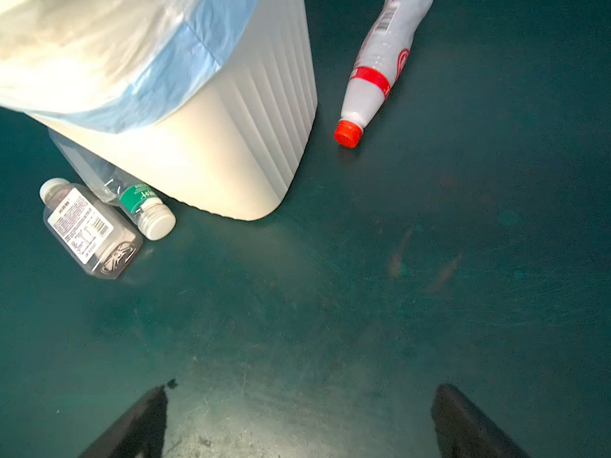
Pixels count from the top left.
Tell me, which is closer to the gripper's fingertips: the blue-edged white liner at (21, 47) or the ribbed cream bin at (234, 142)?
The blue-edged white liner
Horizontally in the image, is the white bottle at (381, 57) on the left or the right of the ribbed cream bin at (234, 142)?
Right
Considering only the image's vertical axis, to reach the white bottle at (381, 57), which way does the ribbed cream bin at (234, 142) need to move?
Up
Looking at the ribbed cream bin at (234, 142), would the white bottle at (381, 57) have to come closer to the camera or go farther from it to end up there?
Closer
